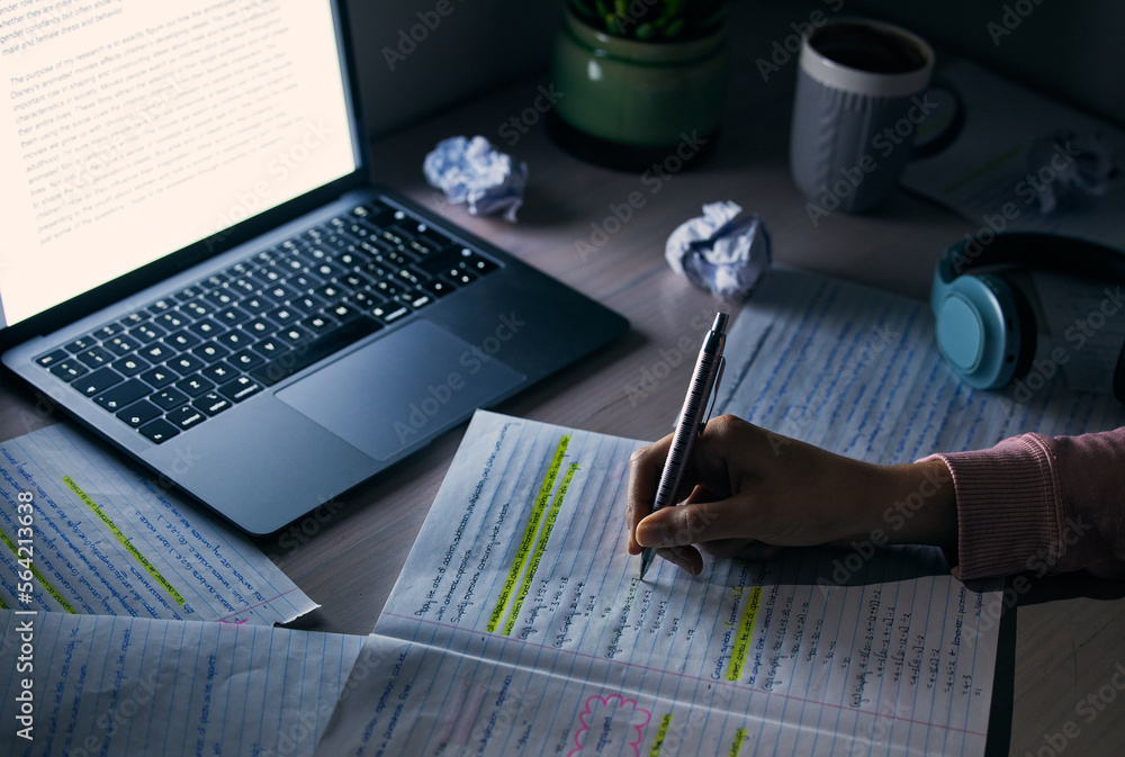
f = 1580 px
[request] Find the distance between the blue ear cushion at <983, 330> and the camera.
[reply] 87.3 centimeters
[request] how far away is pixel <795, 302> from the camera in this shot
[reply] 95.5 centimeters
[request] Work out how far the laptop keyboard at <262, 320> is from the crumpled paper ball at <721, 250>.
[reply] 27.9 centimeters
